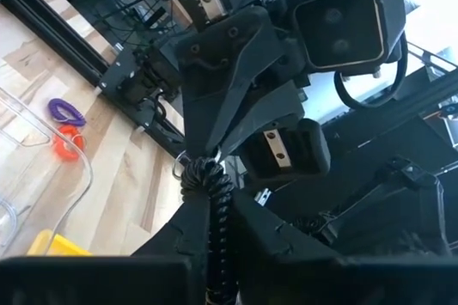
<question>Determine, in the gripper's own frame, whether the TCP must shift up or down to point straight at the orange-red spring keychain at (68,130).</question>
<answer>down</answer>
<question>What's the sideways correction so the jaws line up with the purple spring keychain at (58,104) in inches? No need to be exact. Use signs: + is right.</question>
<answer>-8</answer>
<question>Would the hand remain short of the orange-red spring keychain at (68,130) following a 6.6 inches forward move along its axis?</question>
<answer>Yep.</answer>
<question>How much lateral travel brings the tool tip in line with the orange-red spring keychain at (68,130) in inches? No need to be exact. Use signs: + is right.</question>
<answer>-8</answer>
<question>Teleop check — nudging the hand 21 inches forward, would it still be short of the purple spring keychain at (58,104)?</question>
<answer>Nope.</answer>
